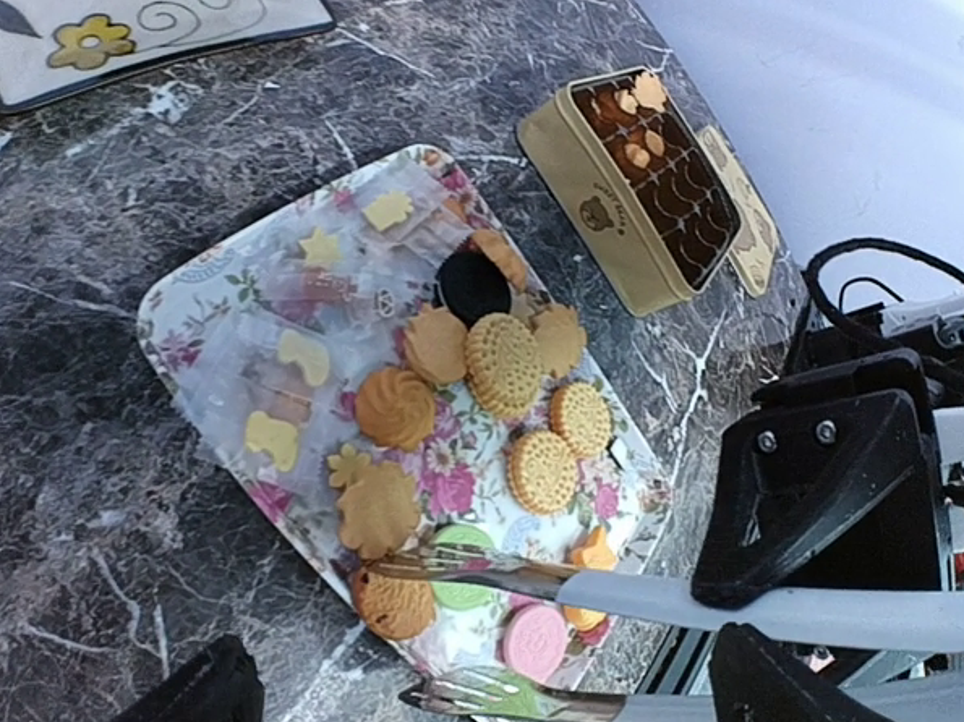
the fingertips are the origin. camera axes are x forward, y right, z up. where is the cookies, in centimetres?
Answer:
(19.5, 1.3, 5.9)
